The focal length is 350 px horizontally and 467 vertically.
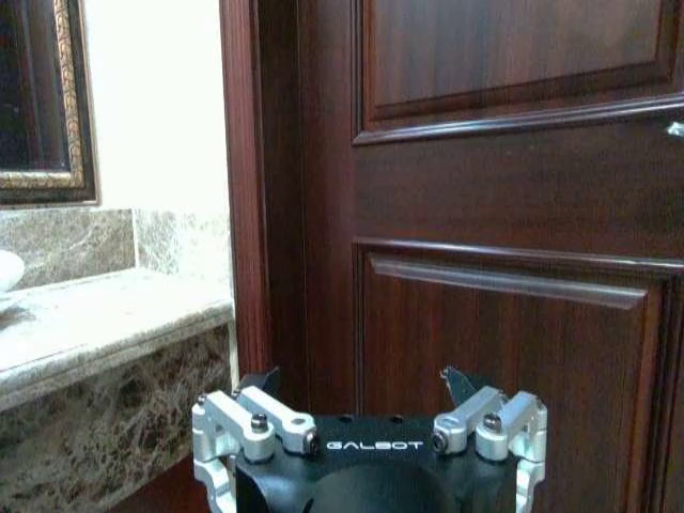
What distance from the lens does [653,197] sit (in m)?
0.390

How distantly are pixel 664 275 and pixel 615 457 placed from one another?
180 millimetres

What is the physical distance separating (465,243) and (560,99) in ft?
0.583

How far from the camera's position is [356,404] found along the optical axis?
66.2 cm

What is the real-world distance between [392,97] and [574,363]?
38.3 cm

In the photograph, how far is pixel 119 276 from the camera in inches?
30.55

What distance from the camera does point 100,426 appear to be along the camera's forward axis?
503mm

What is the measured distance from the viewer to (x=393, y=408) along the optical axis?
61.4 cm

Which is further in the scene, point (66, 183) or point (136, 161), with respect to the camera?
point (136, 161)

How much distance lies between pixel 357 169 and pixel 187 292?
36.5 cm

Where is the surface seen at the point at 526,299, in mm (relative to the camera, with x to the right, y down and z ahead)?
(244, 40, 476)

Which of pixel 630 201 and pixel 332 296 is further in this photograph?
pixel 332 296

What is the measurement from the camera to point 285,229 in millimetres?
647

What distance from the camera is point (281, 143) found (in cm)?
62.8

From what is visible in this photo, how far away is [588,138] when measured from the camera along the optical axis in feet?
1.372

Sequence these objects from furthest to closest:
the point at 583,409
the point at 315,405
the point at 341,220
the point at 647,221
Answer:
the point at 315,405 > the point at 341,220 > the point at 583,409 > the point at 647,221

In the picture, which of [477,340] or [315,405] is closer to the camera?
[477,340]

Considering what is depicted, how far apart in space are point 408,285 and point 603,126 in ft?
0.977

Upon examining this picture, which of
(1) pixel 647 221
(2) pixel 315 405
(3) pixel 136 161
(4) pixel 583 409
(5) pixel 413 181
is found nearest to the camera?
(1) pixel 647 221

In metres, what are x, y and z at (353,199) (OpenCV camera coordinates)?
(0.011, -0.081, 0.614)

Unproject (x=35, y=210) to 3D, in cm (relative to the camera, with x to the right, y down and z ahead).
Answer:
(-61.5, -7.5, 68.6)

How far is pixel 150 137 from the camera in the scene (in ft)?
2.589

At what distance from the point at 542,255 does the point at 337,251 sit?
33.2 centimetres
